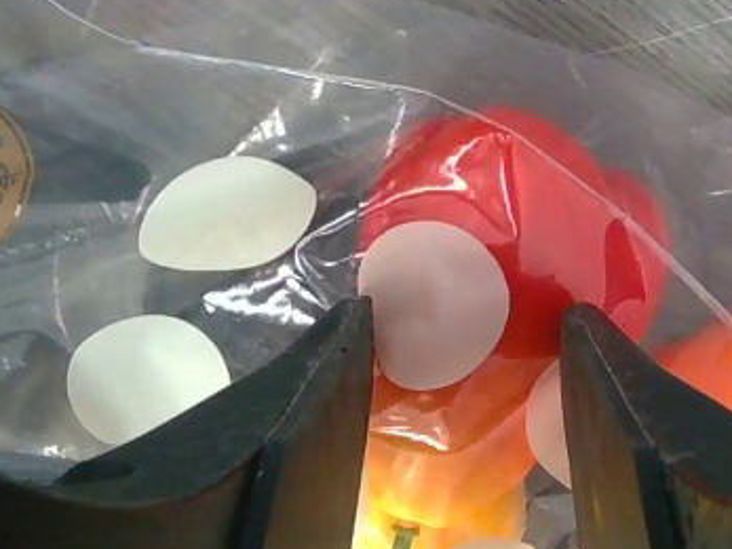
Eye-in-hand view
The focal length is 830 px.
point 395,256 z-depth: 5.6 inches
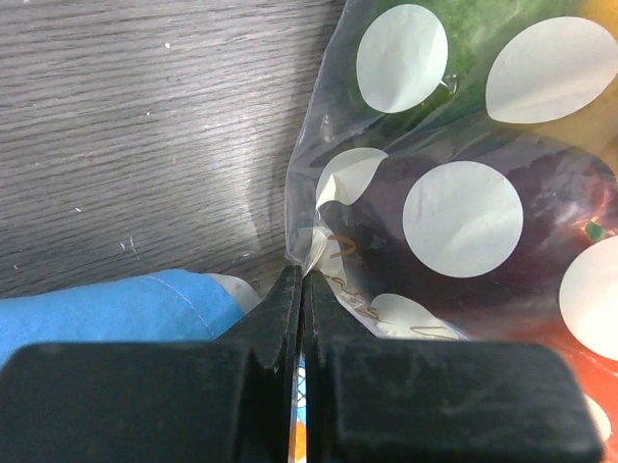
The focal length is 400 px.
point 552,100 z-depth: 3.9 inches
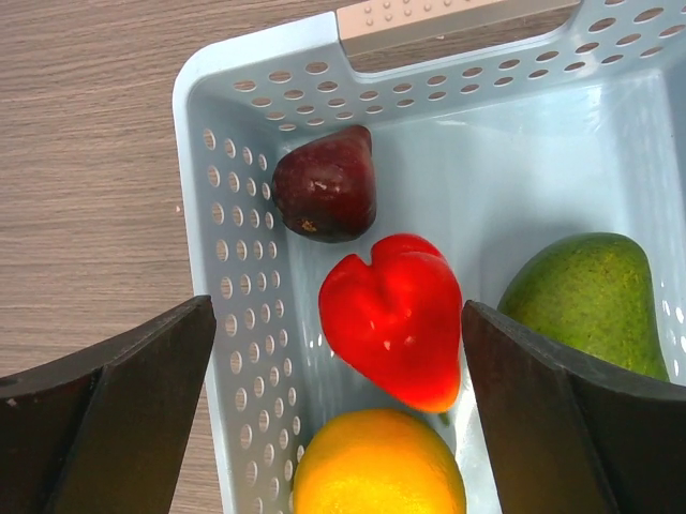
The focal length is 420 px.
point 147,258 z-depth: 9.9 inches
